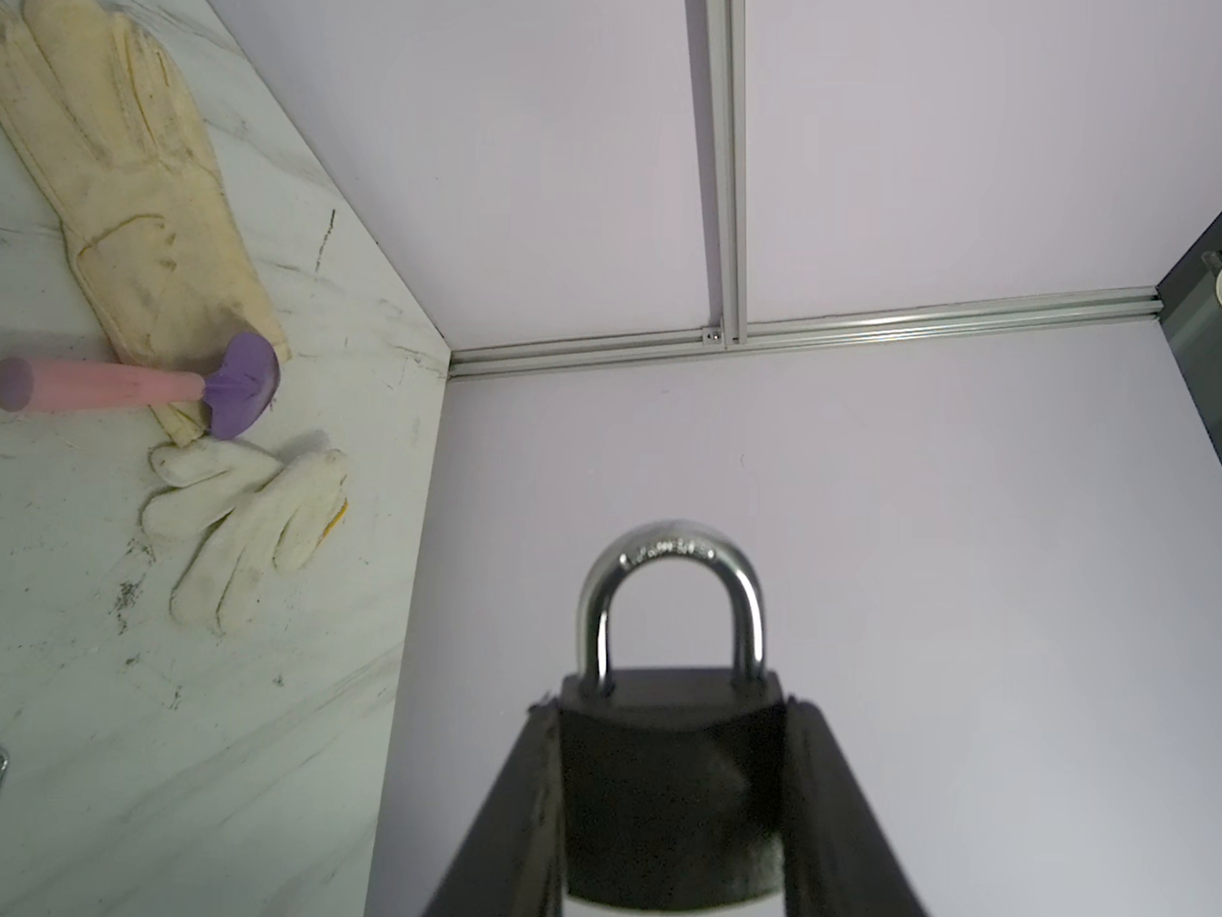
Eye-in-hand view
1. Based on this photo, what's the distance between the black padlock @ <672, 740> and the silver shackle @ <672, 539>?
25mm
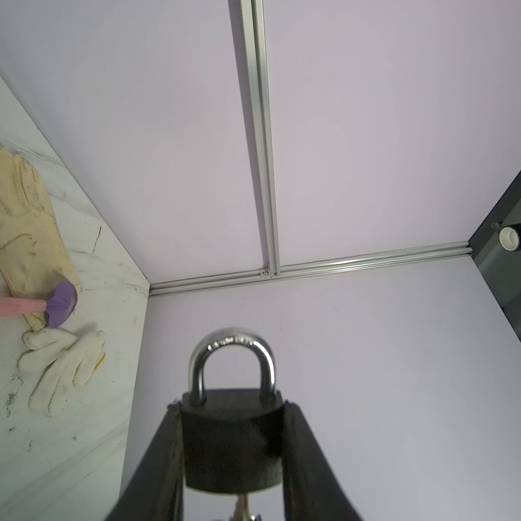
2. Based on this photo, what's the distance between the black padlock @ <232, 420> and the silver shackle @ <232, 335>?
23mm
